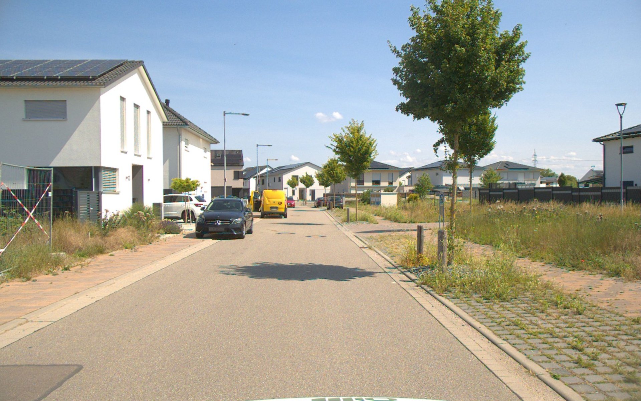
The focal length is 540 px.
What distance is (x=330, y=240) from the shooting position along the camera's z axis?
64.5 ft

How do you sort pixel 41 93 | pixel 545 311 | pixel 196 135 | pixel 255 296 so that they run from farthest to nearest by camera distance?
1. pixel 196 135
2. pixel 41 93
3. pixel 255 296
4. pixel 545 311

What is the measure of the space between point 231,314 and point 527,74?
7.43 meters

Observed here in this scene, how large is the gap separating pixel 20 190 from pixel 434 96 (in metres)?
8.10

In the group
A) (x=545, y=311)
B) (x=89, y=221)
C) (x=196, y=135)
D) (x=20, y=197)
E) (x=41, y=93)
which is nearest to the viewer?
(x=545, y=311)

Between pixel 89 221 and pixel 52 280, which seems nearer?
pixel 52 280

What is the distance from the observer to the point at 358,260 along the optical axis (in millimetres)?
13462

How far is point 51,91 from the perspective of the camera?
68.1 feet

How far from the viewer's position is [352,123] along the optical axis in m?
31.7

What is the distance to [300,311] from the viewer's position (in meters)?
7.27

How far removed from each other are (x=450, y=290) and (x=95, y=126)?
56.0ft

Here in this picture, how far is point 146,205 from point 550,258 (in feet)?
54.6

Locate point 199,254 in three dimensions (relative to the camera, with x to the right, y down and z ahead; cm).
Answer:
(-341, 147, 1458)

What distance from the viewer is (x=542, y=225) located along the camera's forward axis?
14175 mm

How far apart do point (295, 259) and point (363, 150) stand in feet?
60.4

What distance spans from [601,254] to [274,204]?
30076mm

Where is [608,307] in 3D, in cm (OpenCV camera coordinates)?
(374, 138, 712)

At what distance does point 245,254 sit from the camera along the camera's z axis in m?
14.6

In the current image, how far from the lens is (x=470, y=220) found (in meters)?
19.5

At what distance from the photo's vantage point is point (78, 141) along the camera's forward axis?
21.1m

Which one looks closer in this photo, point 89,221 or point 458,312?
point 458,312

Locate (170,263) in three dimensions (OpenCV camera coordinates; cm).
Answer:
(-360, 147, 1245)

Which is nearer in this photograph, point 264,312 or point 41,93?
point 264,312
